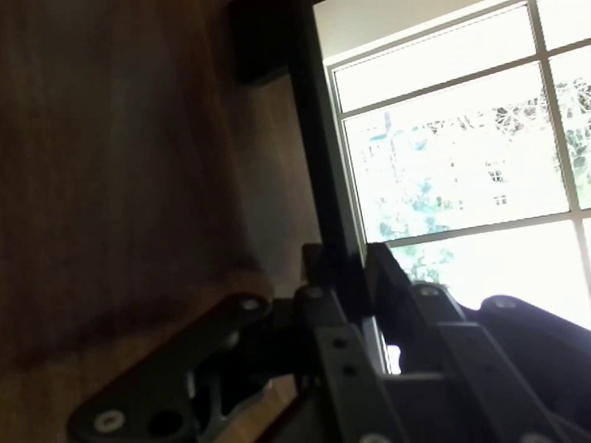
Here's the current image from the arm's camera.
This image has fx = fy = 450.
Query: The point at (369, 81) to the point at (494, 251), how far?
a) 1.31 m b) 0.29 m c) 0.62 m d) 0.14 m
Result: a) 1.31 m
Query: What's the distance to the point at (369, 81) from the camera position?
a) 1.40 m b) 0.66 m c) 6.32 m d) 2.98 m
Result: d) 2.98 m
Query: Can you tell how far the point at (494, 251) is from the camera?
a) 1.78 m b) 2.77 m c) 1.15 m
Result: b) 2.77 m
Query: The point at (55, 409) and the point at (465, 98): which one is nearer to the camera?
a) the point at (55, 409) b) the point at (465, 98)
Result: a) the point at (55, 409)
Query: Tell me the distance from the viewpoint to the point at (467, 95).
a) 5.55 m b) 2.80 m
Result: b) 2.80 m
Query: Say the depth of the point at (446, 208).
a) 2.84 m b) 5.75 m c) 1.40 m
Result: a) 2.84 m
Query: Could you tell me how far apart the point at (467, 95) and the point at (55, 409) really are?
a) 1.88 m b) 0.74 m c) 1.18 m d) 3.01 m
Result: d) 3.01 m
